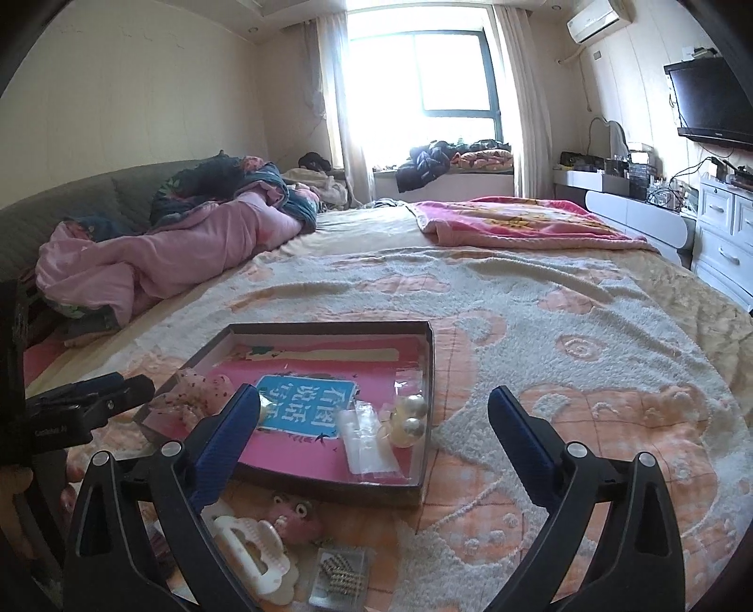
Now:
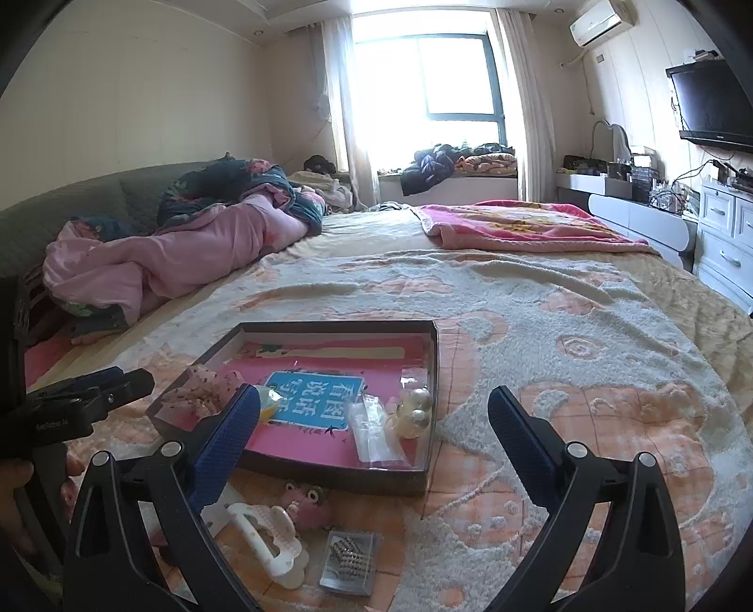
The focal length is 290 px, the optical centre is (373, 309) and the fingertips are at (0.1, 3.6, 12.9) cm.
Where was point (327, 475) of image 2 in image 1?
[316, 487]
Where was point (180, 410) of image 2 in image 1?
[167, 416]
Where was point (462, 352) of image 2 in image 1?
[459, 354]
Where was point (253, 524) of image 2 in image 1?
[240, 539]
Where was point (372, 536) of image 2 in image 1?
[364, 553]
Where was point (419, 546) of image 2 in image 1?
[413, 562]
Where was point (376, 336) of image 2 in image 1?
[369, 337]
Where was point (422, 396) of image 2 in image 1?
[417, 403]
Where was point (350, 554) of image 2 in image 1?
[340, 573]
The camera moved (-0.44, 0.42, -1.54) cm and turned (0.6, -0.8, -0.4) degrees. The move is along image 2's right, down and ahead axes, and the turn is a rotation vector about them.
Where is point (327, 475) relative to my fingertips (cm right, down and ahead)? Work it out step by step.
In image 1: (316, 487)
Lens distortion: too large to triangulate
Depth: about 18.5 cm
Right of the camera: about -3.4 cm
Down from the camera: about 12.1 cm
Offset = (right, down, depth) - fingertips = (-3.4, 12.1, 18.5) - (0.1, 3.6, 12.9) = (-3.5, 8.5, 5.6) cm
Between the fingers? no
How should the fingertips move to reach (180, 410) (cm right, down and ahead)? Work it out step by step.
In image 1: (167, 416)
Lens distortion: too large to triangulate
Depth: about 25.7 cm
Right of the camera: about -21.7 cm
Down from the camera: about 11.3 cm
Offset = (right, down, depth) - fingertips = (-21.7, 11.3, 25.7) - (0.1, 3.6, 12.9) = (-21.8, 7.7, 12.8) cm
Between the fingers? no
